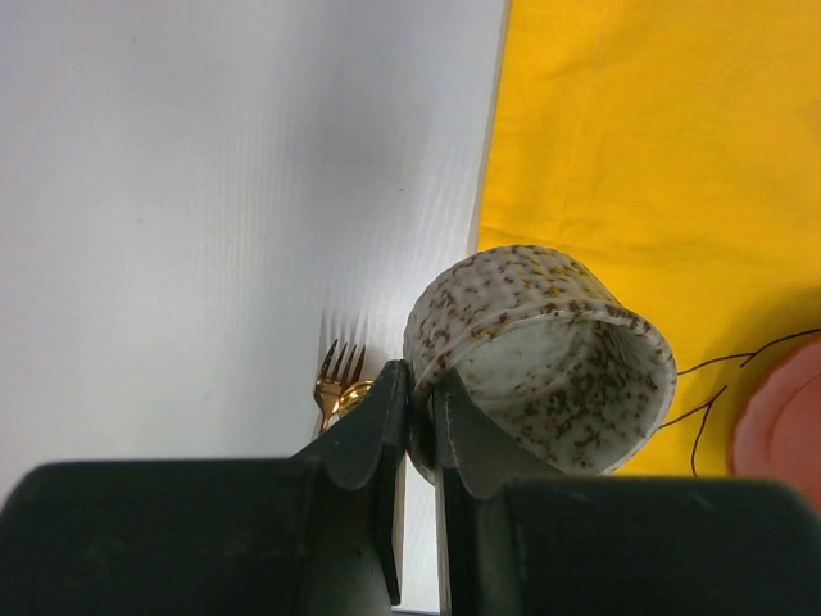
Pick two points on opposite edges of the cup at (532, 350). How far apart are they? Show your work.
True span ≈ 7.3 cm
Edge pixels: (415, 305), (669, 404)
Span in the image = sqrt((669 - 415)^2 + (404 - 305)^2) = 273 px
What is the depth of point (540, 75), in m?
0.242
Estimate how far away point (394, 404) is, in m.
0.108
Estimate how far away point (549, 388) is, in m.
0.167
